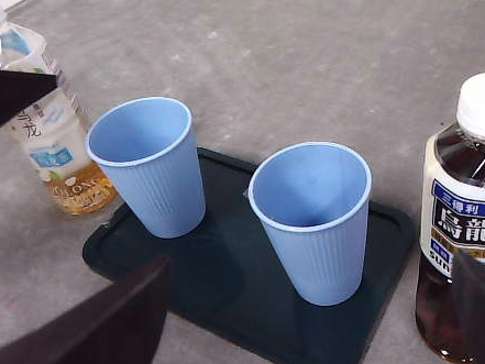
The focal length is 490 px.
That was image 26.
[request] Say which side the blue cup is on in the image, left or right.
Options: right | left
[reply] left
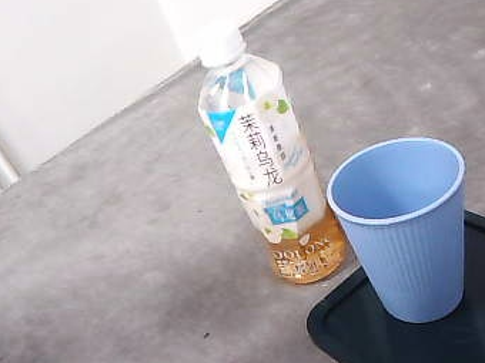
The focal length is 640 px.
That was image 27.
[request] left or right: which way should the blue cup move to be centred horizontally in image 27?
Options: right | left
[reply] left
